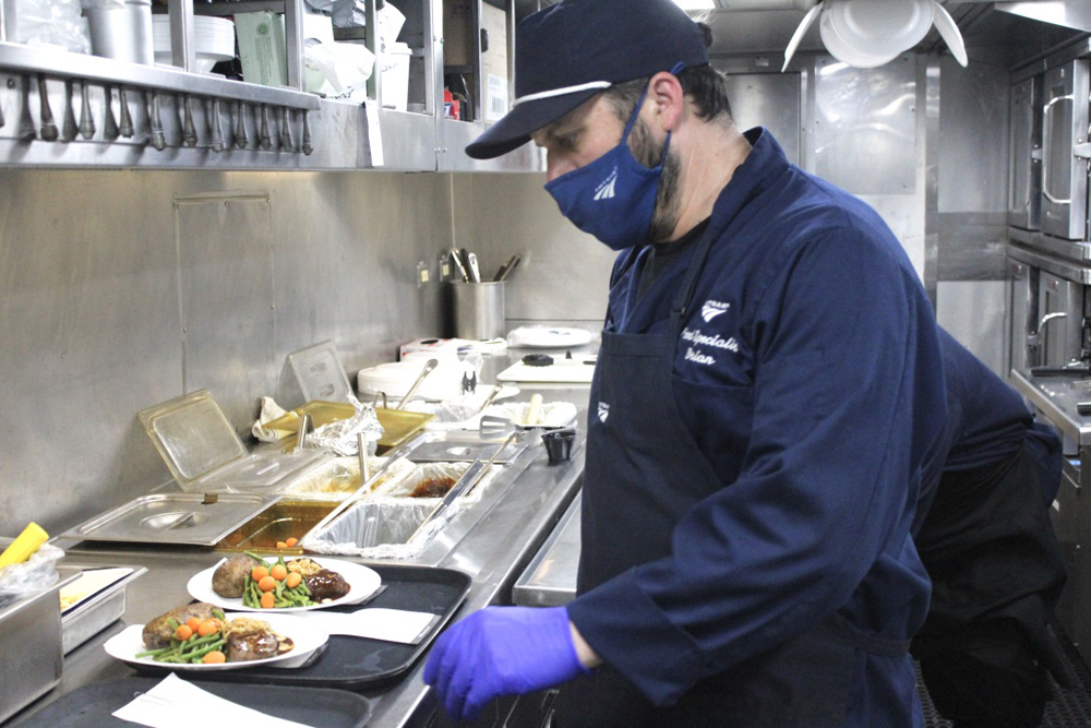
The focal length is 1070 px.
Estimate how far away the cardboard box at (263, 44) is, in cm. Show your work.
Edge pixels: (259, 11), (266, 85)
Physical span ~ 13.2 cm
Apparent span = sqrt((266 - 259)**2 + (85 - 11)**2) = 74 px
Distance from the camera = focal length * physical span / apparent span = 1070 * 13.2 / 74 = 190.9 cm
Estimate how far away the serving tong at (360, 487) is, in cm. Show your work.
Edge pixels: (307, 534), (409, 466)
Physical span ~ 26.7 cm
Apparent span = sqrt((409 - 307)**2 + (534 - 466)**2) = 123 px
Distance from the camera = focal length * physical span / apparent span = 1070 * 26.7 / 123 = 232.3 cm
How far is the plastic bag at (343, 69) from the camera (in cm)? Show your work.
Edge pixels: (304, 60), (375, 60)
Physical span ~ 13.3 cm
Apparent span = 375 - 304 = 71 px
Distance from the camera = focal length * physical span / apparent span = 1070 * 13.3 / 71 = 200.4 cm
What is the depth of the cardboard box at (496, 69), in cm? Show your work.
Edge pixels: (492, 5), (495, 121)
Physical span ~ 36.4 cm
Apparent span = sqrt((495 - 492)**2 + (121 - 5)**2) = 116 px
Distance from the camera = focal length * physical span / apparent span = 1070 * 36.4 / 116 = 335.8 cm
